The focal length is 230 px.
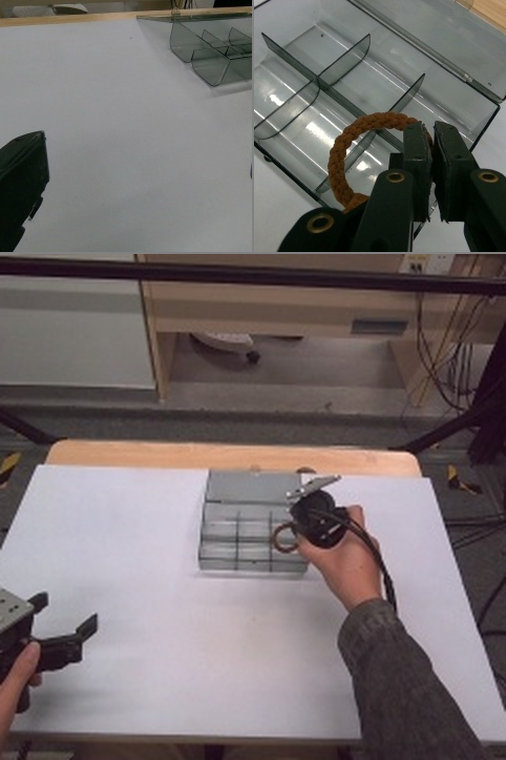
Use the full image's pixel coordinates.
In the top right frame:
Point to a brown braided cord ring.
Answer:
(344, 150)

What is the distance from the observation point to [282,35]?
206 millimetres

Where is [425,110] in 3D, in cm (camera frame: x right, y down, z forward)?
(4.0, -1.3, 19.5)

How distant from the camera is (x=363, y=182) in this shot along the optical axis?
0.171m

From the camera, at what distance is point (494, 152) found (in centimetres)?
18.5

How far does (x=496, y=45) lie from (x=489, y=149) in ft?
0.360

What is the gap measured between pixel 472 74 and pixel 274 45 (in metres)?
0.155

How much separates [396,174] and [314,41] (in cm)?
18.6

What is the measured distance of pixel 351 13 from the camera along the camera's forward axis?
196mm

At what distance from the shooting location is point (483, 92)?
157 mm

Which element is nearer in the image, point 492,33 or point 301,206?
point 301,206

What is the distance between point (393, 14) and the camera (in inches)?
7.47

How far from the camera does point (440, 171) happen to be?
0.079m

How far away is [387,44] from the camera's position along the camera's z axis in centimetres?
19.1

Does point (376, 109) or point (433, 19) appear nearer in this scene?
point (376, 109)

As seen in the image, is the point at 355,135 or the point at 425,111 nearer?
the point at 355,135

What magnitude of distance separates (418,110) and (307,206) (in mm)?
112

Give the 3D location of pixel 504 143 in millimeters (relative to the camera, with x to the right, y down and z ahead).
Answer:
(109, 15, 189)
